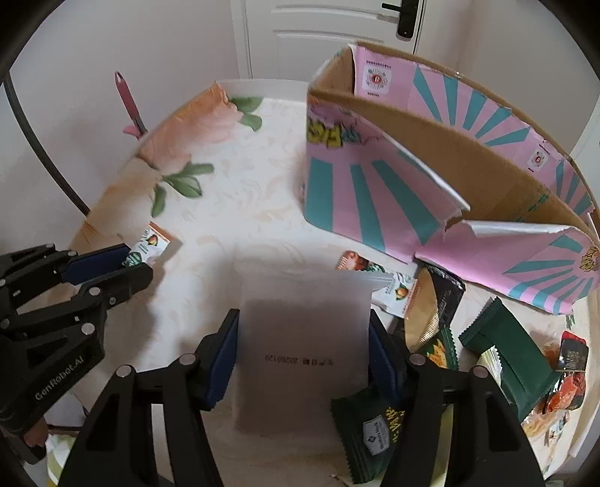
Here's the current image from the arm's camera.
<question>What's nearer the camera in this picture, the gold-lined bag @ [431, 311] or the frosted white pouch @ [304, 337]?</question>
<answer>frosted white pouch</answer>
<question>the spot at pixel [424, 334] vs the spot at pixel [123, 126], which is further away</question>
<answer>spot at pixel [123, 126]</answer>
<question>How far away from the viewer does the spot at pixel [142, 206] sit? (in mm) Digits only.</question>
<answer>180</answer>
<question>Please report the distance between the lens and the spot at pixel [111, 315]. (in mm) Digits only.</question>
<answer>131</answer>
